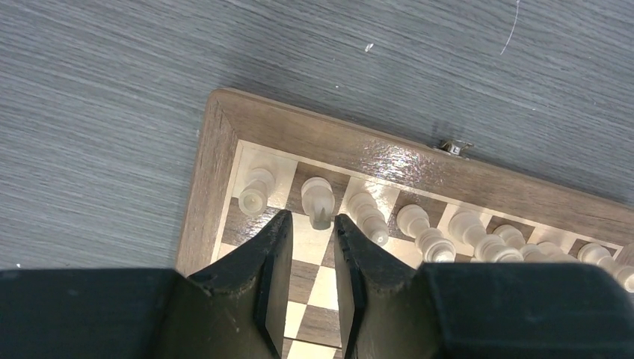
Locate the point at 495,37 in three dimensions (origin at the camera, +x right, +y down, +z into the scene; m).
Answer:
(0.104, -0.084, 0.187)

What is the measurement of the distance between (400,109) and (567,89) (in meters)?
0.106

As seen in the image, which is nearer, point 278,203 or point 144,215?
point 278,203

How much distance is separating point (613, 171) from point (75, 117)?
34.7 cm

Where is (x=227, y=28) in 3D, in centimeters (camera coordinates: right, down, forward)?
(-5.0, -8.5, 17.8)

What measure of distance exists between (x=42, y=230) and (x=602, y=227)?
14.17 inches

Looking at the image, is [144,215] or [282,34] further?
[144,215]

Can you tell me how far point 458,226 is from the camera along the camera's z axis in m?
0.187

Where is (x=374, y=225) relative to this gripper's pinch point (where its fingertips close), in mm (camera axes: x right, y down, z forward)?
(29, 3, 3)

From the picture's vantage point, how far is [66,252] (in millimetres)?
214

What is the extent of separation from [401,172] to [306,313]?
10.9 cm

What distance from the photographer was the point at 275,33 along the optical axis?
180 millimetres

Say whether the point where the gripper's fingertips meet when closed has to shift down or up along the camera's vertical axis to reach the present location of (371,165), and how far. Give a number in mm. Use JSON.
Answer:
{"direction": "up", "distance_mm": 27}

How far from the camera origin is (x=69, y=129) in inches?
7.49

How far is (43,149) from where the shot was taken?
0.193m

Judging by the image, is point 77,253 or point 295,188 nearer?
point 295,188

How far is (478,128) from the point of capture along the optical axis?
0.668 feet

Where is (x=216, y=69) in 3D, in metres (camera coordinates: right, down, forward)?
(-0.058, -0.064, 0.185)

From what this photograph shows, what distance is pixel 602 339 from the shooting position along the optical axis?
29 mm

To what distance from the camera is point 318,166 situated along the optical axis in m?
0.179

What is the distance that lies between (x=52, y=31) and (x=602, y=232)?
346mm

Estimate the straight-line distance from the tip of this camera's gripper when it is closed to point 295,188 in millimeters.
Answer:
37

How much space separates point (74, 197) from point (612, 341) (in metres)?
0.251

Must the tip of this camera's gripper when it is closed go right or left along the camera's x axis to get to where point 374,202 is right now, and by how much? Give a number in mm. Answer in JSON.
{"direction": "right", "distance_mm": 34}

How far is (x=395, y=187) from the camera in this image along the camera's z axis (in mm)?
186
